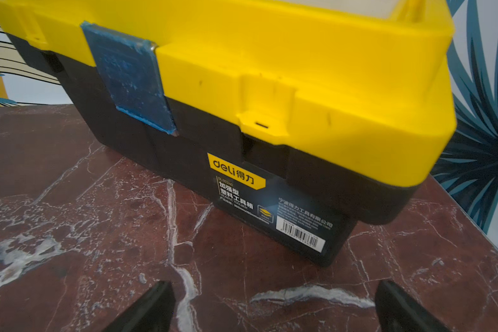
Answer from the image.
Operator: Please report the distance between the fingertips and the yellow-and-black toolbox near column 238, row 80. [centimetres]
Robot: 9.2 centimetres
